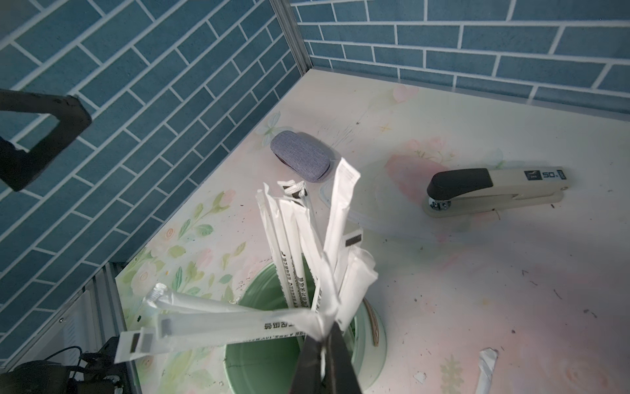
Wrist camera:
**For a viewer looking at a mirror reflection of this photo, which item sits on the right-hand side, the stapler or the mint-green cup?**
The mint-green cup.

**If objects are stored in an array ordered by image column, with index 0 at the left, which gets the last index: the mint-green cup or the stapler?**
The stapler.

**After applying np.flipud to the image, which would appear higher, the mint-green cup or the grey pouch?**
The mint-green cup.

